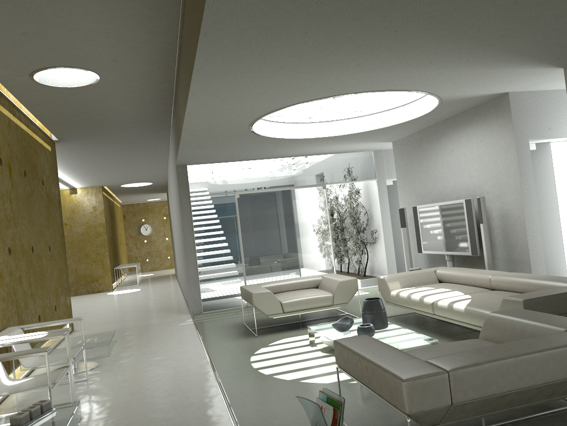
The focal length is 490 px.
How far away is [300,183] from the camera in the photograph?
9469mm

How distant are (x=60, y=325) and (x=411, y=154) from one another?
6.32m

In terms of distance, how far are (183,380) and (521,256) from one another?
4.29m

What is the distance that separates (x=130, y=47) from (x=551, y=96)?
5050mm

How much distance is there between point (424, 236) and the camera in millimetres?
7862

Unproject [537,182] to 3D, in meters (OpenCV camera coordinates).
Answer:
(3.23, -0.38, 6.24)

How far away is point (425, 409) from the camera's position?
2376mm

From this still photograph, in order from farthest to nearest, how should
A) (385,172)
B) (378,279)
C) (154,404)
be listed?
(385,172) → (378,279) → (154,404)

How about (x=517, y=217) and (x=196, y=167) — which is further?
(x=196, y=167)

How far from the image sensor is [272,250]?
30.3 ft

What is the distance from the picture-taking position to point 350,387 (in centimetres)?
404

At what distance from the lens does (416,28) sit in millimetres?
3580

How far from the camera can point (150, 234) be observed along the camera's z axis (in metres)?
23.3

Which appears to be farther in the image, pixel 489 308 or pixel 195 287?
pixel 195 287

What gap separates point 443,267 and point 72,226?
12077 millimetres

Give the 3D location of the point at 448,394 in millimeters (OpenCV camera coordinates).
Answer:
(812, 889, 2413)

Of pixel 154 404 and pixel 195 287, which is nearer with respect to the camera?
pixel 154 404

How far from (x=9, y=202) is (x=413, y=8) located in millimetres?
4819

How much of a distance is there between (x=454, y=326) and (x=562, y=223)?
2.07 meters

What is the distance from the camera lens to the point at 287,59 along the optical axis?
12.9 feet

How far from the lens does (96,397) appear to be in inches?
179

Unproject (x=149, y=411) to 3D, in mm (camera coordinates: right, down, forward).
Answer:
(-1094, 1620, 4019)

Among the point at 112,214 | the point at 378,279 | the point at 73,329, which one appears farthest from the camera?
the point at 112,214
